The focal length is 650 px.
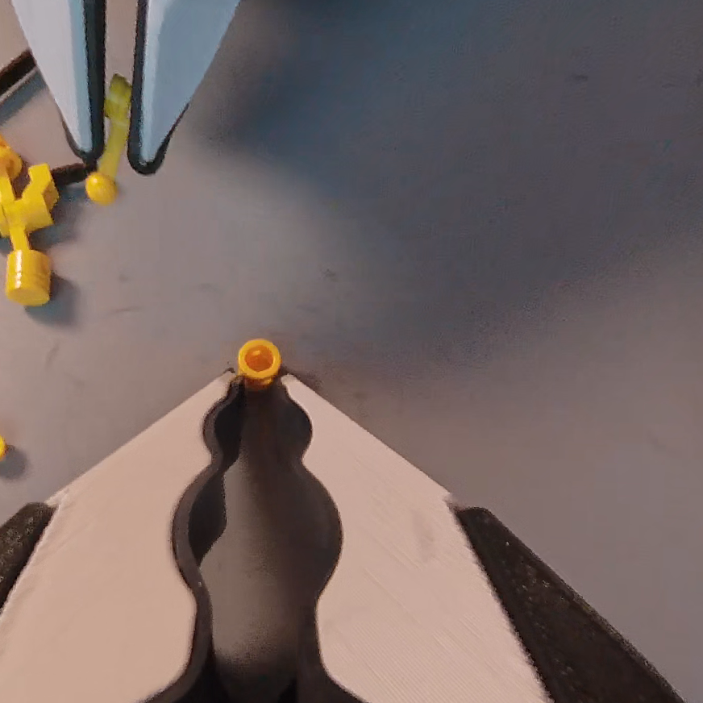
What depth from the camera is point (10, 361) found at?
14.7 centimetres

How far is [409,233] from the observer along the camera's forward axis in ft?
0.588

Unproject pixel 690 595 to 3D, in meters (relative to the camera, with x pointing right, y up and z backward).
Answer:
(0.077, -0.057, -0.155)

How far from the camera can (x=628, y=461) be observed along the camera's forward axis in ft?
0.541

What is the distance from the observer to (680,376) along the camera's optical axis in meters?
0.176

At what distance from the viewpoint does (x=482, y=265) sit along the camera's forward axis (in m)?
0.179

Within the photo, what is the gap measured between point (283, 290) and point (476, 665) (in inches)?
4.44

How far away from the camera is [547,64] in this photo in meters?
0.207

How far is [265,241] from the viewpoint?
0.171m

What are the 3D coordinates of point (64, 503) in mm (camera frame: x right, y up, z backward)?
(-43, -23, -90)

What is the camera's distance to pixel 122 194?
0.555 ft

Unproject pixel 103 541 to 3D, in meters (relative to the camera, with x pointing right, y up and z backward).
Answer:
(-0.034, -0.026, -0.083)

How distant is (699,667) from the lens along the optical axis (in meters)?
0.148
